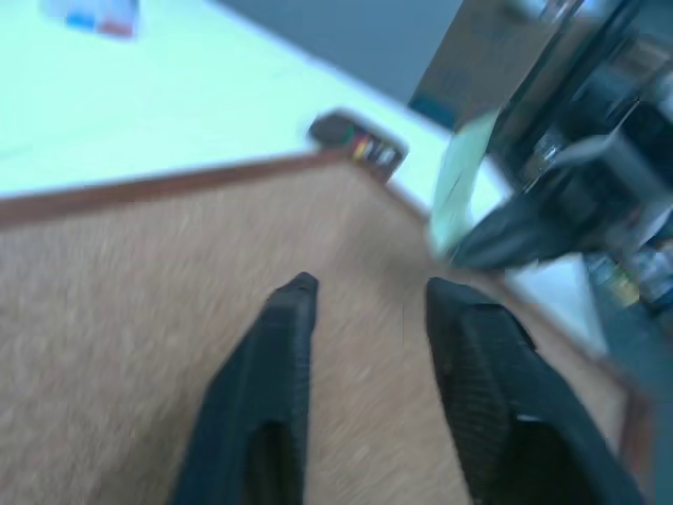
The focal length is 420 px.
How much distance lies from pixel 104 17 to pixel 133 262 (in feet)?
1.135

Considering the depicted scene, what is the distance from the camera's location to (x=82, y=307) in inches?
6.60

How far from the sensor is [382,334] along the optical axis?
0.234 m

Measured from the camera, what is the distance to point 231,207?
0.857ft

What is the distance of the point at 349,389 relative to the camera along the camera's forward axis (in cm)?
19.7

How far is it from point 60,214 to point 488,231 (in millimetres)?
210

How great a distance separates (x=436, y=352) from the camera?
89 mm

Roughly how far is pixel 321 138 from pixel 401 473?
320 millimetres

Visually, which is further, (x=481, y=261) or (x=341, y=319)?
(x=341, y=319)

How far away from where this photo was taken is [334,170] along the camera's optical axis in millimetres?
370

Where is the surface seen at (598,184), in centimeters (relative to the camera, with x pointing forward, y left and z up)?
(21.3, -13.6, 3.7)

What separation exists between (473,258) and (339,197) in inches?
6.11

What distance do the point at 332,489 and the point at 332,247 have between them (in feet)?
0.497

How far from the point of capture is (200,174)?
0.894 ft

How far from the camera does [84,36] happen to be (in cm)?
37.7

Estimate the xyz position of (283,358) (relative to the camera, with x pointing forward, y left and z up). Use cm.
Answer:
(6.6, 0.8, -1.6)

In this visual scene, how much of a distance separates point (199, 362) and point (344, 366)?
7.0 centimetres

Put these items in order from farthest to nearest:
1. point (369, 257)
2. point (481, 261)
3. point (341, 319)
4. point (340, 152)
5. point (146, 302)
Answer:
point (340, 152) > point (369, 257) > point (341, 319) > point (481, 261) > point (146, 302)

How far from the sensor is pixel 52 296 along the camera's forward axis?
16.5cm

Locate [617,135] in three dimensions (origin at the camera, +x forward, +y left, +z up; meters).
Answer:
(0.208, -0.143, 0.061)

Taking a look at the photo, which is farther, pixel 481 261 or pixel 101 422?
pixel 481 261

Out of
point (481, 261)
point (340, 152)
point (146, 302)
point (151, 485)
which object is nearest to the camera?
point (151, 485)

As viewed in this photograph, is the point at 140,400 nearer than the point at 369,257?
Yes
